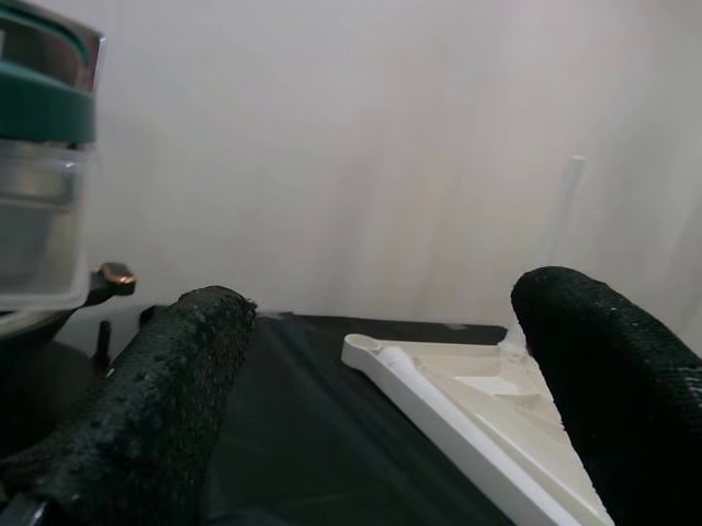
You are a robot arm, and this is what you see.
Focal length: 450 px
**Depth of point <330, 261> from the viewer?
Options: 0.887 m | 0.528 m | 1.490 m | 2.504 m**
0.887 m

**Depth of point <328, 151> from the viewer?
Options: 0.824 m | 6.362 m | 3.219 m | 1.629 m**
0.824 m

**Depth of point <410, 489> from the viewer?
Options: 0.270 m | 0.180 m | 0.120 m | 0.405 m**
0.405 m

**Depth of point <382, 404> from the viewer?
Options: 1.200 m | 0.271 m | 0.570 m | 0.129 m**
0.570 m

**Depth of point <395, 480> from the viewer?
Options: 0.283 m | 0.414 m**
0.414 m

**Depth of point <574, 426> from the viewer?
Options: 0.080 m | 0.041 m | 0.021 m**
0.080 m

